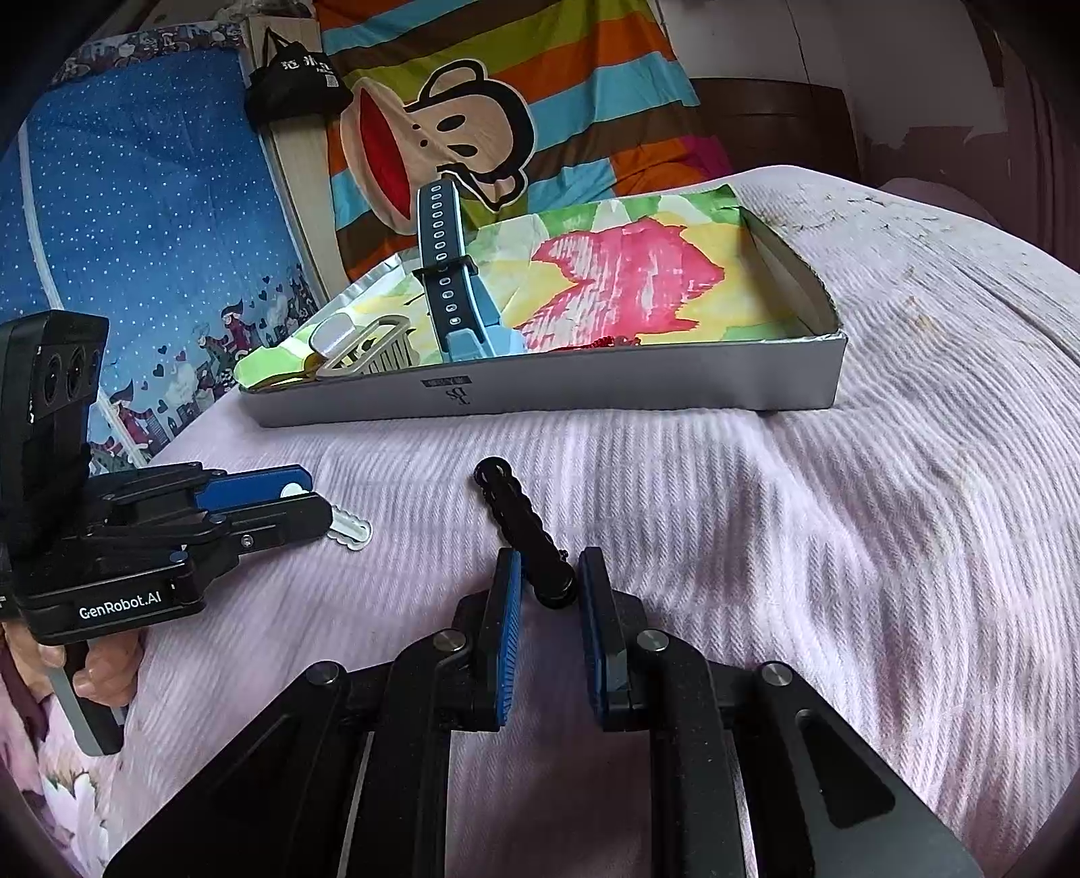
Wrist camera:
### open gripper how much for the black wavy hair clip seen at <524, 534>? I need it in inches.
My estimate is 0.5 in.

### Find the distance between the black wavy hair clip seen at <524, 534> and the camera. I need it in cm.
Around 12.3 cm.

